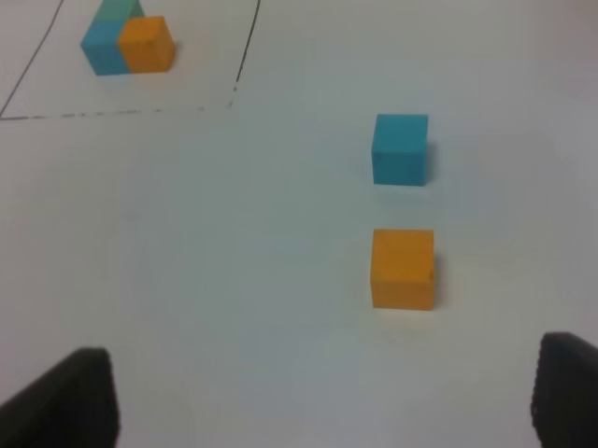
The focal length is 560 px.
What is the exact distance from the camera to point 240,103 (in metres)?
0.52

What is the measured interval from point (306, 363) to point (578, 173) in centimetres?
24.3

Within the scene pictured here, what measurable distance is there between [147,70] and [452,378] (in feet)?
1.29

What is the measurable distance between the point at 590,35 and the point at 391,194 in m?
0.25

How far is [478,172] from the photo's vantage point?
0.43m

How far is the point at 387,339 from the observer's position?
14.20 inches

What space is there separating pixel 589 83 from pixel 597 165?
0.299 feet

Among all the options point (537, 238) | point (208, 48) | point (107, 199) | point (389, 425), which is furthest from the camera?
point (208, 48)

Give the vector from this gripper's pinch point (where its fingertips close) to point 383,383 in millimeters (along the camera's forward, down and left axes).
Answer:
(224, 64, -48)

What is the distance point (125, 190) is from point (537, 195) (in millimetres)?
323

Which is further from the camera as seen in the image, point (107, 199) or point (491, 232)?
point (107, 199)

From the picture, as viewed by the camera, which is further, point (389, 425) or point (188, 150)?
point (188, 150)

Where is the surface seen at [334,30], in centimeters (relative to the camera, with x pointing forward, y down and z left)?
(55.7, -19.4, -3.7)

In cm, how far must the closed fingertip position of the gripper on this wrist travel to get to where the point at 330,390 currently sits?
23.7

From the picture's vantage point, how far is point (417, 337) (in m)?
0.36

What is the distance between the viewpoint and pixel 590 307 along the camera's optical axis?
1.158 feet

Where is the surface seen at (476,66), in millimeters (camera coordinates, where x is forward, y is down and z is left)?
(499, -142, -157)

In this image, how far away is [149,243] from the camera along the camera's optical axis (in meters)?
0.44

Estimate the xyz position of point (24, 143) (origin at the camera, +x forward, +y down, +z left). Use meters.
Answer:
(0.525, -0.078, 0.251)

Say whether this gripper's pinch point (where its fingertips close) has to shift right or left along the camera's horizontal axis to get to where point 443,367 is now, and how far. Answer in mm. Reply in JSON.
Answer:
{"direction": "right", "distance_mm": 84}

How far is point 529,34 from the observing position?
1.686 feet

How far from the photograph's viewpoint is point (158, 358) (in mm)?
376

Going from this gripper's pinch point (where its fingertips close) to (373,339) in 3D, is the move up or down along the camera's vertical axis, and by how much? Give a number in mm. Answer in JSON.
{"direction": "down", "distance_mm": 41}

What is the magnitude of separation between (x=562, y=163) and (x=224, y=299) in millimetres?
268

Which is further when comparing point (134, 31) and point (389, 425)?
point (134, 31)

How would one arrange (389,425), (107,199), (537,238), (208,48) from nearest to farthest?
(389,425), (537,238), (107,199), (208,48)

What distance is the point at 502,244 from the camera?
1.279 ft
